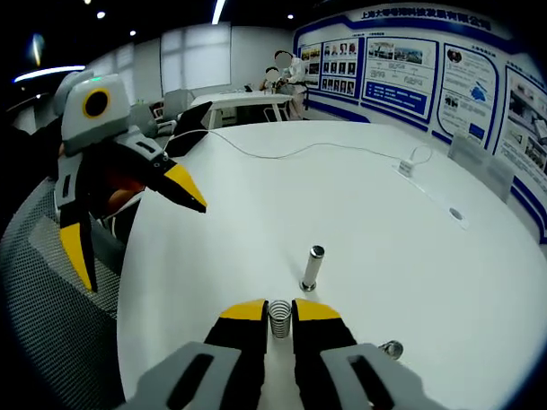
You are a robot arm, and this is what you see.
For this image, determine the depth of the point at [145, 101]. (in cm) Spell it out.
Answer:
three hundred seventeen centimetres
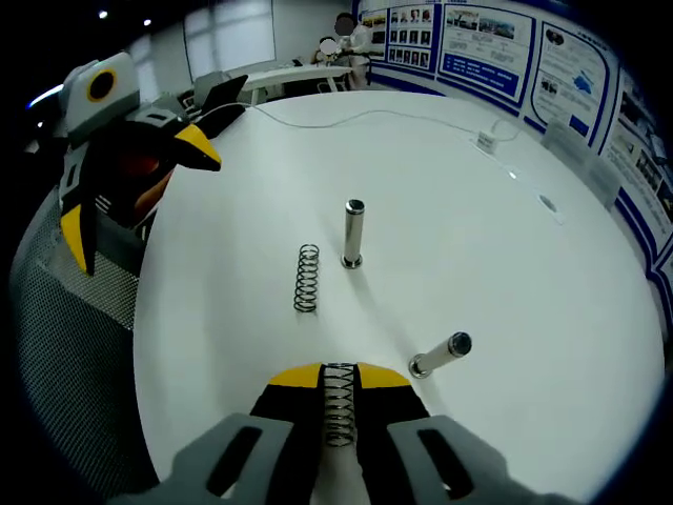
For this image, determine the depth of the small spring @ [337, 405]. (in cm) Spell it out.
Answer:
eleven centimetres
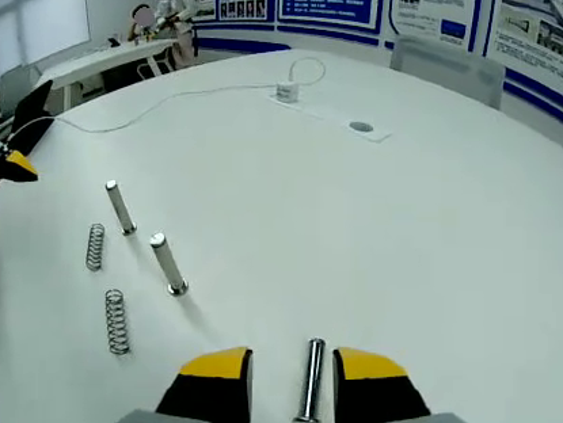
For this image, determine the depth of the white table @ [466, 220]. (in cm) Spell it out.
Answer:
twenty-eight centimetres
